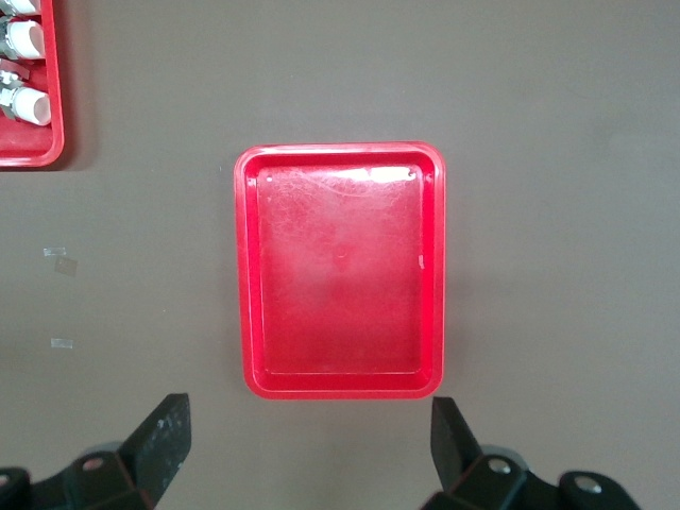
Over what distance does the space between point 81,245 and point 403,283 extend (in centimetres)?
44.7

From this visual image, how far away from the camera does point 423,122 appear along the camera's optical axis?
20.90 inches

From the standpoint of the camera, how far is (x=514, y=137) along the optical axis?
52.9cm

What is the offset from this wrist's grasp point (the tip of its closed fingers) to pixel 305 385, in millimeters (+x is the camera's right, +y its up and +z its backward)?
(-40, -114, -392)

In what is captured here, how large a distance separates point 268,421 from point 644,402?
0.527 meters

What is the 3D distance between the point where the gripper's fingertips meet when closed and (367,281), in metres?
0.396

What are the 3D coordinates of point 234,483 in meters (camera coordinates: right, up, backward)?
(-0.159, -0.334, -0.599)

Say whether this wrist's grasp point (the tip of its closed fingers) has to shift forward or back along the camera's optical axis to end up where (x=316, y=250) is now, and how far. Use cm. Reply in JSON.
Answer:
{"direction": "forward", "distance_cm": 39.0}

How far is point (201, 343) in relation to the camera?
57.6cm

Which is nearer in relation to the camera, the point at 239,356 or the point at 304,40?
the point at 304,40

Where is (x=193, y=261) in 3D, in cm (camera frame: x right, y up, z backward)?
(-20.4, -0.7, -56.2)

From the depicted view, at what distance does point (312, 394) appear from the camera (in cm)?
54.6

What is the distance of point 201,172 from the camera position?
0.548 meters

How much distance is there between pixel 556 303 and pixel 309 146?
1.277ft

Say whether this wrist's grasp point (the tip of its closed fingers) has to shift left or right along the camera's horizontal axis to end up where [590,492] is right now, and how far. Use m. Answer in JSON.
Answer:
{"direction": "right", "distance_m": 0.067}

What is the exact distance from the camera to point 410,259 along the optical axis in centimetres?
55.1

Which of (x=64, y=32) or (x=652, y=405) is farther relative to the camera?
(x=652, y=405)

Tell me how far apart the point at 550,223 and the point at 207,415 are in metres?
0.545

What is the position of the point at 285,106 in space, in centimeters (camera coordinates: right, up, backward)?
(-7.5, 19.5, -53.4)

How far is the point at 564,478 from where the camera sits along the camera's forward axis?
0.099 metres

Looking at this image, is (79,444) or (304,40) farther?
(79,444)

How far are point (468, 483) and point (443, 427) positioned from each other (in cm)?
2.9

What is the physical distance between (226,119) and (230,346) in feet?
1.013

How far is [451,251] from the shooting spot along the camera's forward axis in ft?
1.802

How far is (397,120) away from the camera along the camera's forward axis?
53.2 cm
